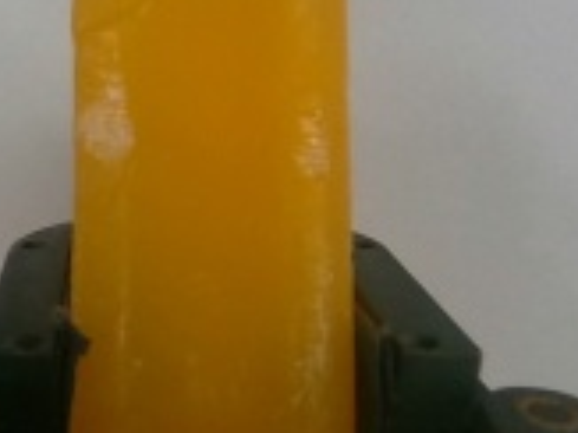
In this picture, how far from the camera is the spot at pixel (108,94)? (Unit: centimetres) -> 7.8 centimetres
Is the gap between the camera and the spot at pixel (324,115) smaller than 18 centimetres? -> Yes
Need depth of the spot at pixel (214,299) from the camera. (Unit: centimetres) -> 7.8 centimetres
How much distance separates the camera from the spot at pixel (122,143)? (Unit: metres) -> 0.078 metres
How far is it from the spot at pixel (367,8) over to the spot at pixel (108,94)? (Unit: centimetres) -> 13.1 centimetres
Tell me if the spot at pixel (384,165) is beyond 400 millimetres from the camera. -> No
